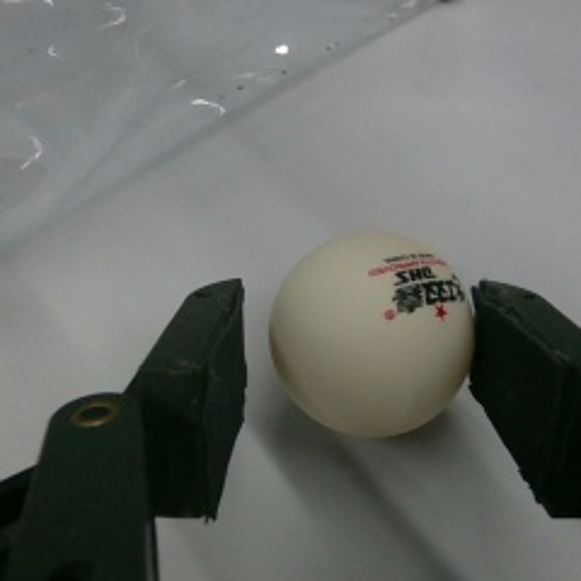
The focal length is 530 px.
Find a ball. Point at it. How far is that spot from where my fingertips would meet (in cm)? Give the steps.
Where the fingertips would meet: pixel (357, 320), depth ≈ 11.2 cm
Ball: pixel (374, 332), depth ≈ 7.6 cm
Ahead = object depth − fingertip depth = 7.6 − 11.2 = -3.6 cm
Right of the fingertips ≈ -0.1 cm
Down from the fingertips ≈ 0.0 cm
Straight-line distance = √(ahead² + right² + down²) = √((-3.6)² + (-0.1)² + 0.0²) = 3.6 cm
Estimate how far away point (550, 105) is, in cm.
15.8
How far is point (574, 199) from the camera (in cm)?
14.2
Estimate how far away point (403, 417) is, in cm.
8.0
